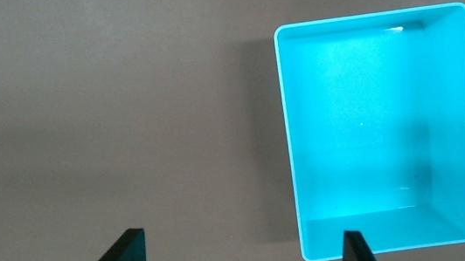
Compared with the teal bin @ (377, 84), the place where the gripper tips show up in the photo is lower.
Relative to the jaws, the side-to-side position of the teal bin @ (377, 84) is 18 cm right.
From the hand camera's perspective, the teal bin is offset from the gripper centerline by 7 cm up.
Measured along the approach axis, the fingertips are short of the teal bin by 36 cm.
